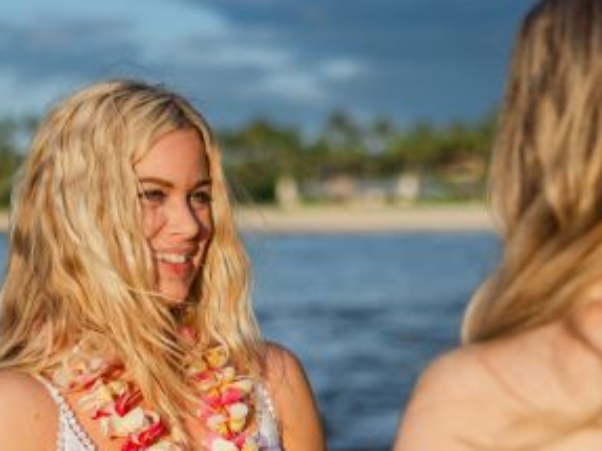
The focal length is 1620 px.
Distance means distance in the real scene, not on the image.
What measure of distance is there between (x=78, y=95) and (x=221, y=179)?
14.5 inches

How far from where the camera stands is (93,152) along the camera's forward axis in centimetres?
328

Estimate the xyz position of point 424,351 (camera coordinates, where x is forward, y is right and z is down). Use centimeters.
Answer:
(3308, 252, 257)

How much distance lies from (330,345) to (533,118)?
3324 centimetres

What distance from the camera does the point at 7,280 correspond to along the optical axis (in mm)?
3436

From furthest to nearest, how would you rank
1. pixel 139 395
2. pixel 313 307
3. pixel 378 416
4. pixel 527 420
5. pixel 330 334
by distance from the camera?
pixel 313 307
pixel 330 334
pixel 378 416
pixel 139 395
pixel 527 420

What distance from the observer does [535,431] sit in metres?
1.98

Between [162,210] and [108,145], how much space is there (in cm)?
20

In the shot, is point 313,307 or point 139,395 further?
point 313,307

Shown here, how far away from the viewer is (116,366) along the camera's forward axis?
3301mm

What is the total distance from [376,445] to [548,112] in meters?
18.0

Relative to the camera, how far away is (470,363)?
79.2 inches

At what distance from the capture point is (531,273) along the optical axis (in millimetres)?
2034

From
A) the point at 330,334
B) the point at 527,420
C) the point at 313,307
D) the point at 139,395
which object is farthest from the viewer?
the point at 313,307

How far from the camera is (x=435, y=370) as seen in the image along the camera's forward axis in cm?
202

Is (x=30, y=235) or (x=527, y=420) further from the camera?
(x=30, y=235)

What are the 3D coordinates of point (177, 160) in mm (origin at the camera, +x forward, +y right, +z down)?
(3379, -259, -136)

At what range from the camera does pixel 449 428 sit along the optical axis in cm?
198

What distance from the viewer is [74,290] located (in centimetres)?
329

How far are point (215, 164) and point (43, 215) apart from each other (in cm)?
41

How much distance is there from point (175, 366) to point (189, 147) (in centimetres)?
46

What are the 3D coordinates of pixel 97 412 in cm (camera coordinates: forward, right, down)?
(322, -41, 37)

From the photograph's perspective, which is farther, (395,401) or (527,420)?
(395,401)
